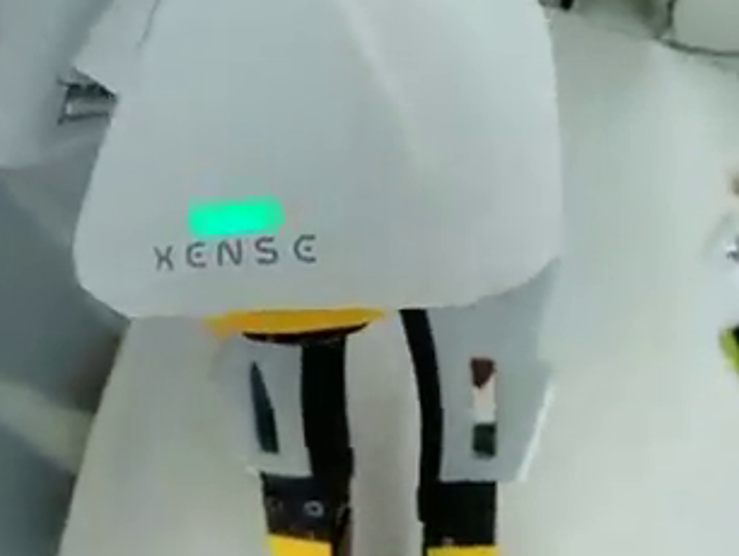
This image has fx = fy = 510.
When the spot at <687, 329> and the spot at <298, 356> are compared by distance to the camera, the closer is the spot at <298, 356>.
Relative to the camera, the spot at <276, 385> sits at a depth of 5 inches.
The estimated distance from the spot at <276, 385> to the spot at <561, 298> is 7 inches.
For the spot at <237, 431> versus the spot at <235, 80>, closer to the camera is the spot at <235, 80>.
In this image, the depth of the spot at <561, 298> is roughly 10 inches.
